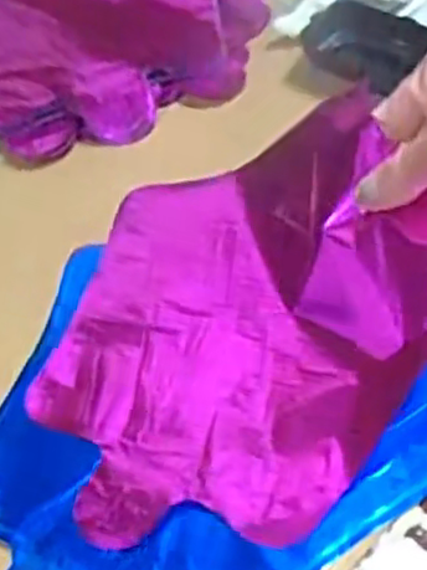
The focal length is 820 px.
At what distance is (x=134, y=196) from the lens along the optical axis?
501 millimetres

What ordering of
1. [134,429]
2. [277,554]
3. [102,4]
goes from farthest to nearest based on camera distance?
1. [102,4]
2. [134,429]
3. [277,554]

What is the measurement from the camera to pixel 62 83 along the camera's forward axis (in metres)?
0.557

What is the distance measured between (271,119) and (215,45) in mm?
90

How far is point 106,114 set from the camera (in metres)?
0.546

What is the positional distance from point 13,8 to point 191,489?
0.415 metres

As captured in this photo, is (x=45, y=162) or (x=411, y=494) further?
(x=45, y=162)

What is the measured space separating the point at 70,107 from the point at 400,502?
341 mm

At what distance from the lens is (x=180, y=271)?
447 mm

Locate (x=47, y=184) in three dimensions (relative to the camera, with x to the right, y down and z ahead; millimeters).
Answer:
(-100, -61, 530)

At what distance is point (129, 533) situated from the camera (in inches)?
14.12

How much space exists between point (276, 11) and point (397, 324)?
11.99 inches

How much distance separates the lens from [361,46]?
0.525 m

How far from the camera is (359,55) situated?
52.8cm

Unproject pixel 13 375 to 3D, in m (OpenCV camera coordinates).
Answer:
(-0.103, 0.048, 0.445)

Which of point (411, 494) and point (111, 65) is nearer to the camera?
point (411, 494)

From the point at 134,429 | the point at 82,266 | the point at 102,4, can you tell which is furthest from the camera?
the point at 102,4

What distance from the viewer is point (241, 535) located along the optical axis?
347 millimetres

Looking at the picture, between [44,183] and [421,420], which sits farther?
[44,183]

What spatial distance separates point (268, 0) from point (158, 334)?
29.1cm

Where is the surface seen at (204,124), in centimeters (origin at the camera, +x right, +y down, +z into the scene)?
(-0.4, -10.1, 53.1)

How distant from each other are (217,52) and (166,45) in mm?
34

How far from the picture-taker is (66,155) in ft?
1.768
